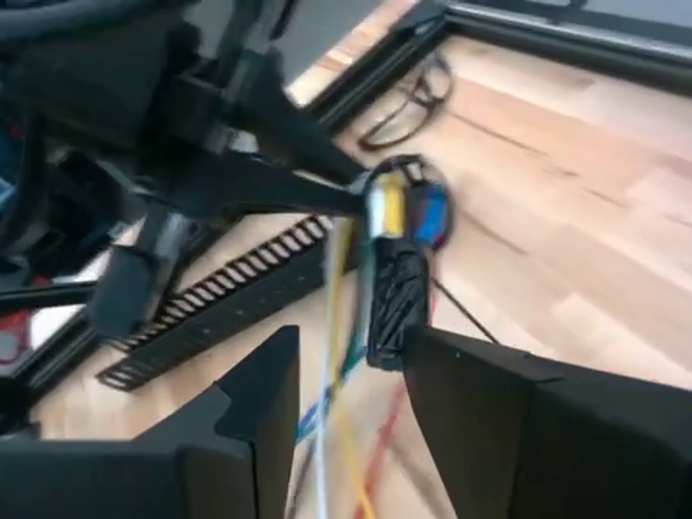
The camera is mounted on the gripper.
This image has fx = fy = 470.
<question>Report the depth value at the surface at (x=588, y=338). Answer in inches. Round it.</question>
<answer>Estimated at 13 in.</answer>
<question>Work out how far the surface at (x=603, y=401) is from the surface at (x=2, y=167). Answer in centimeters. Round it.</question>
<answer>I'd say 252 cm.</answer>
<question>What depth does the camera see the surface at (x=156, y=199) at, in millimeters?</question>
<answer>Close to 185 mm.</answer>
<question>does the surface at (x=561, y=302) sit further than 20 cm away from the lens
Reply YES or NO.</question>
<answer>YES</answer>
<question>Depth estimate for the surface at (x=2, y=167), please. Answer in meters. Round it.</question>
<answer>Approximately 1.97 m.</answer>
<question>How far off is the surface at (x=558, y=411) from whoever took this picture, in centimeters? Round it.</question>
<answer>The depth is 6 cm.</answer>
